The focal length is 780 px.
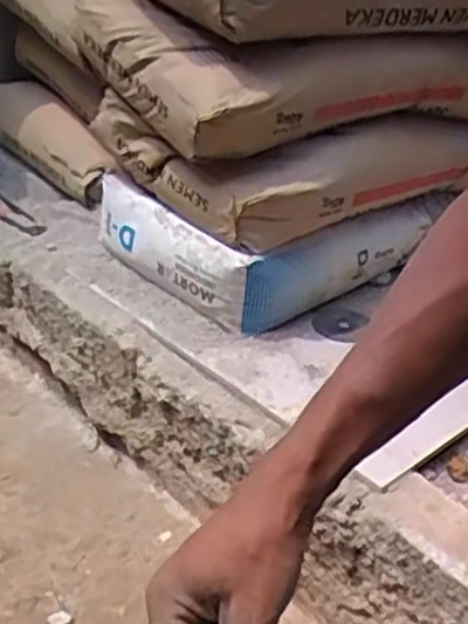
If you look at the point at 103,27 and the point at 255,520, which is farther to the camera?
the point at 103,27

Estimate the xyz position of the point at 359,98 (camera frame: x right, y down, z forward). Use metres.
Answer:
(0.166, -0.281, 0.999)

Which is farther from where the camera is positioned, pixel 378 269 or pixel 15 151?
pixel 15 151

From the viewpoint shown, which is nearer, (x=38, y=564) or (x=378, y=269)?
(x=38, y=564)

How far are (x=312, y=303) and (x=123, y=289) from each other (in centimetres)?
26.8

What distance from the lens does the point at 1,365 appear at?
136.5 cm

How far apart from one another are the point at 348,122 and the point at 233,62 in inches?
7.03

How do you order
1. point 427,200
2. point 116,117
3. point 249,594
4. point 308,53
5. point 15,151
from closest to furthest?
point 249,594 < point 308,53 < point 116,117 < point 427,200 < point 15,151

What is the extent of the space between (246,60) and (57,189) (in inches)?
21.61

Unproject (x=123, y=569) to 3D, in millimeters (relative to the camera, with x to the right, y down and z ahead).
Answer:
(-131, 306, 975)

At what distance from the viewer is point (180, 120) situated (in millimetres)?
897

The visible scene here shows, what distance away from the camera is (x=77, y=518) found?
3.447 ft

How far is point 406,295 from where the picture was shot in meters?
0.441

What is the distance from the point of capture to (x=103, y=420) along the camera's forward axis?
114.6 cm

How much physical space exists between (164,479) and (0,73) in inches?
34.04

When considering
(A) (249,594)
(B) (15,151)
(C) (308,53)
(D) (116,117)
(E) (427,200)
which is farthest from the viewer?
(B) (15,151)

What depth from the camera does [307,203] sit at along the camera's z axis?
3.137 ft

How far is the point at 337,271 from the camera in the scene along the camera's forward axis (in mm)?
1076

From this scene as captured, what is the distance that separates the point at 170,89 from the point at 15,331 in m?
0.600

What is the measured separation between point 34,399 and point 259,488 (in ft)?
2.989

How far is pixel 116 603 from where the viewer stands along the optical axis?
0.926 m

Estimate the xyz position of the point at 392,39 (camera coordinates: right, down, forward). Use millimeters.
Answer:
(209, -359, 988)

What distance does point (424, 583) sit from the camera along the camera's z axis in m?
0.744
